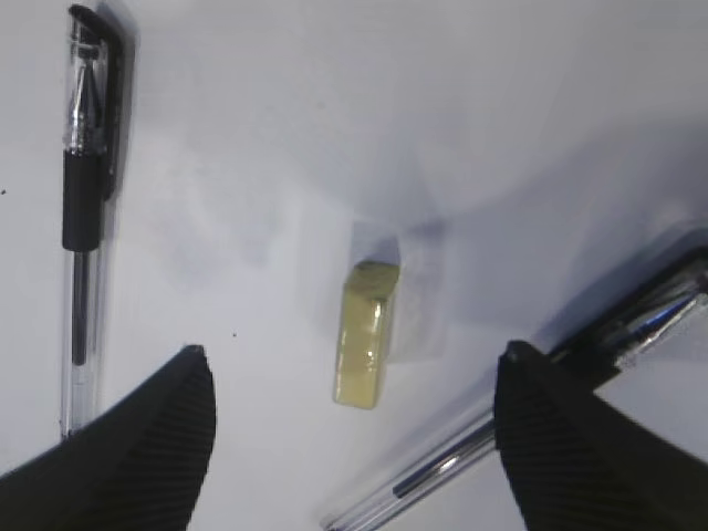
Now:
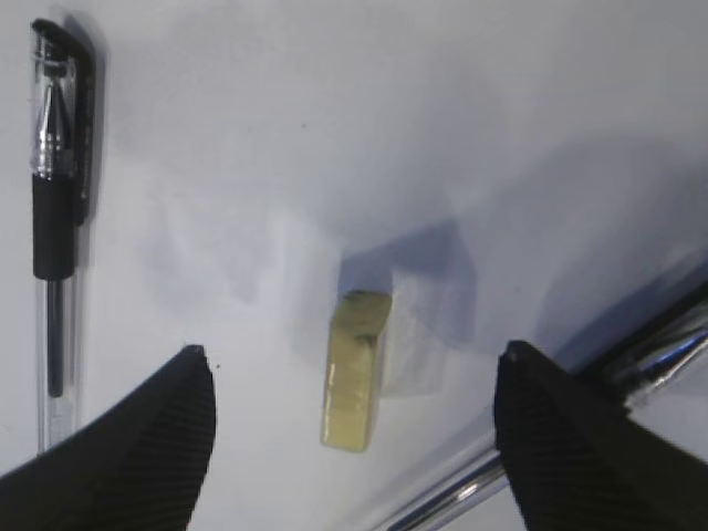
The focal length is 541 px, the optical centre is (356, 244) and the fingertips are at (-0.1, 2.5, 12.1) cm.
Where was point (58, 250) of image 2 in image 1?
[85, 223]
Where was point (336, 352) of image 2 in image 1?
[348, 315]
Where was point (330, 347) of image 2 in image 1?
[342, 310]
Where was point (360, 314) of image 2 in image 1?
[371, 281]
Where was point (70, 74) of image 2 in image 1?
[102, 57]
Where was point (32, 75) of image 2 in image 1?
[67, 57]
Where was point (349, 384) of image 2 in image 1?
[360, 345]
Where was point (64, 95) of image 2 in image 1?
[96, 76]
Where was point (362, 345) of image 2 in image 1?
[373, 308]
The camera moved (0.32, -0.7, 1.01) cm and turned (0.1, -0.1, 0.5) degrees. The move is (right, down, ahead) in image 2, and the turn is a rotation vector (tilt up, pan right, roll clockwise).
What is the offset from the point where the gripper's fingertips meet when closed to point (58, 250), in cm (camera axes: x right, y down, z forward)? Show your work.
Match in image 1: (85, 223)
Lens distortion: small
Without the rotation = (85, 223) rotated by (-0.1, 0.1, -0.5) degrees = (86, 226)
Parallax in x = 86 − 58 = 28 px
Pixels from centre = 86 − 356 = -270 px
Depth = (focal length × move right − pixels from centre × move ahead) ÷ parallax = (541 × 0.32 − (-270) × 1.01) ÷ 28 = (173.12 − (-272.7)) ÷ 28 = 445.82 ÷ 28 = 15.9 cm
Right of the camera = (x − centre x) × depth ÷ focal length = (58 − 356) × 15.9 ÷ 541 = -8.8 cm
Down from the camera = (y − centre y) × depth ÷ focal length = (250 − 244) × 15.9 ÷ 541 = 0.2 cm
From the fingertips = (right, down, depth) − fingertips = (-8.8, 0.2, 15.9) − (-0.1, 2.5, 12.1) = (-8.7, -2.3, 3.8) cm
If I closed now, would that point be between the fingertips? no
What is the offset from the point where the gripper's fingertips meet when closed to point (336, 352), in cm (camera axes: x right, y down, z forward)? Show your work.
Match in image 1: (348, 315)
Lens distortion: small
Without the rotation = (348, 315) rotated by (-0.1, 0.1, -0.5) degrees = (350, 316)
Parallax in y = 316 − 352 = -36 px
Pixels from centre = 316 − 244 = 72 px
Depth = (focal length × move down − pixels from centre × move ahead) ÷ parallax = (541 × (-0.7) − 72 × 1.01) ÷ (-36) = (-378.7 − 72.72) ÷ (-36) = -451.42 ÷ (-36) = 12.5 cm
Right of the camera = (x − centre x) × depth ÷ focal length = (336 − 356) × 12.5 ÷ 541 = -0.5 cm
Down from the camera = (y − centre y) × depth ÷ focal length = (352 − 244) × 12.5 ÷ 541 = 2.5 cm
From the fingertips = (right, down, depth) − fingertips = (-0.5, 2.5, 12.5) − (-0.1, 2.5, 12.1) = (-0.4, 0.0, 0.4) cm
If I closed now, would that point be between the fingertips? yes
